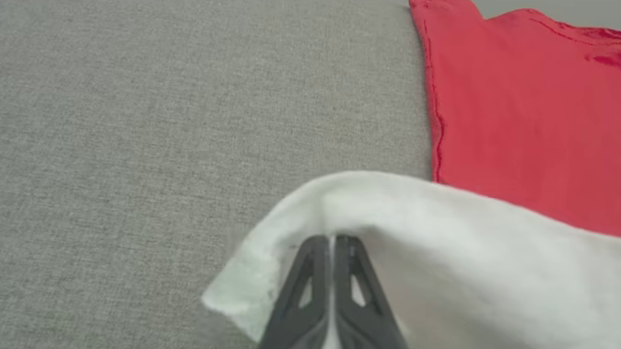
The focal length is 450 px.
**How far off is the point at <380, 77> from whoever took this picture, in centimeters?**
27.6 cm

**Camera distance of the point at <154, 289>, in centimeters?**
15.5 cm

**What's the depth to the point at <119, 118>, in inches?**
8.3 in

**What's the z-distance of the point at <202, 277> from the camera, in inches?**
6.4 in

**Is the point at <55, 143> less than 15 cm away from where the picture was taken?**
No

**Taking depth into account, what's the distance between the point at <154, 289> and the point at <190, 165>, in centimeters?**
6.1 cm

